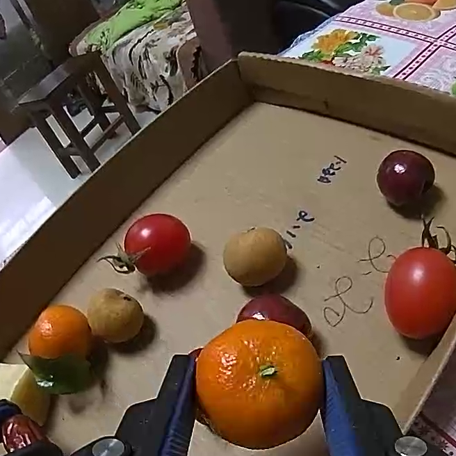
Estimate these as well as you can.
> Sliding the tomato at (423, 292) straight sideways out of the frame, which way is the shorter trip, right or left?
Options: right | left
right
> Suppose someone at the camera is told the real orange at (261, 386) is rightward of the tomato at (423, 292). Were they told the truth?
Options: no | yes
no
